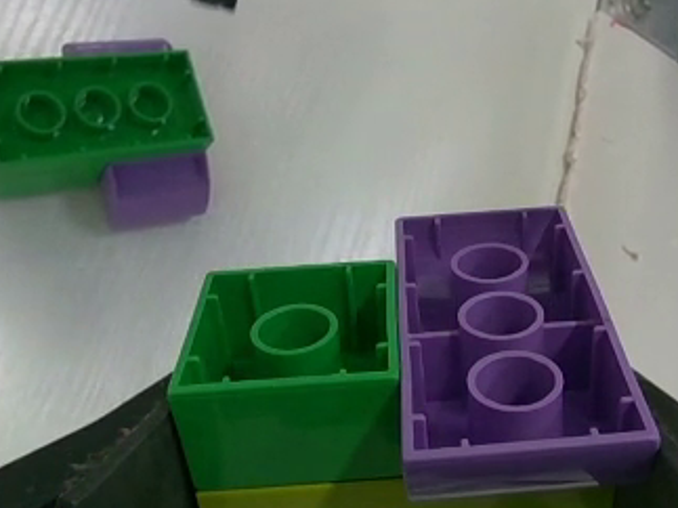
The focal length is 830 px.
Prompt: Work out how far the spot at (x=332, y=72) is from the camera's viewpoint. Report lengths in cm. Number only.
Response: 33.4

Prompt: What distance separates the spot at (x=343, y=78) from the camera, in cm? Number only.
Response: 33.5

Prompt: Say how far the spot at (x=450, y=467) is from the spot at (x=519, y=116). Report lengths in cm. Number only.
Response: 29.0

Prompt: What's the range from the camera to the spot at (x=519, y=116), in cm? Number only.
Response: 37.0

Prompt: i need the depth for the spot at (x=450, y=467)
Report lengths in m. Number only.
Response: 0.103

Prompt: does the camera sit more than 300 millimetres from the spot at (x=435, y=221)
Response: Nope.

